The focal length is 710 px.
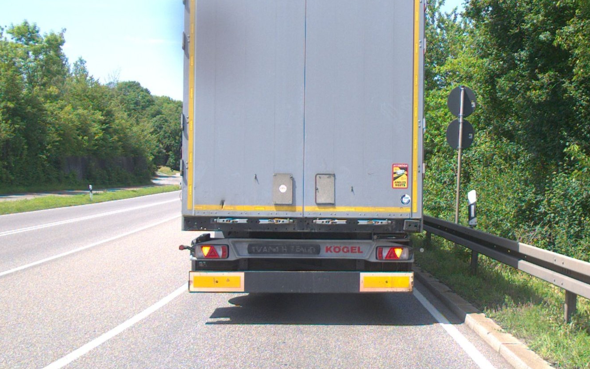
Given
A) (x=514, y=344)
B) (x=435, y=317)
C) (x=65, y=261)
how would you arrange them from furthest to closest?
(x=65, y=261)
(x=435, y=317)
(x=514, y=344)

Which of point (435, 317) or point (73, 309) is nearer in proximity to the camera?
point (435, 317)

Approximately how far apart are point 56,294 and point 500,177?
38.0 ft

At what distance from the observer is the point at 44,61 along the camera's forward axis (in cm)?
6531

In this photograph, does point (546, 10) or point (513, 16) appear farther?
point (513, 16)

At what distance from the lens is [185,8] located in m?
7.39

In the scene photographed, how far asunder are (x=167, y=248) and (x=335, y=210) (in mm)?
8871

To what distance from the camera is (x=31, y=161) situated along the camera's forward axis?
57850 mm

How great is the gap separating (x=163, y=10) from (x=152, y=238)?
1141 centimetres

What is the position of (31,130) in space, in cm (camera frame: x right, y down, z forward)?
(-2024, -396, 5624)

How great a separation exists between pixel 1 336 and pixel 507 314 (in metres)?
5.04

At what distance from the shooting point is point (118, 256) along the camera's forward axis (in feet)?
45.8

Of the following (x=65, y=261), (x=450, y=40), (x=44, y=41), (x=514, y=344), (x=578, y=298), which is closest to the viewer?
(x=514, y=344)

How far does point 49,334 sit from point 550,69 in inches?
409

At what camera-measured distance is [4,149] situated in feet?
177

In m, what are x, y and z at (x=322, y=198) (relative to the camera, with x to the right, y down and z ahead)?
(0.30, 0.14, 7.70)

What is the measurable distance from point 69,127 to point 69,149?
203 centimetres

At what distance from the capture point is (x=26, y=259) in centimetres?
1331

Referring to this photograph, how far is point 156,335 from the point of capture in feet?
23.0

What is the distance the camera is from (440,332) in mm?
7238

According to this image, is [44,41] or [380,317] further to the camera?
[44,41]

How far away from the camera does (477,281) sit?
9.77 metres

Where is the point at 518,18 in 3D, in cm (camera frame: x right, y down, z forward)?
(460, -326, 1448)
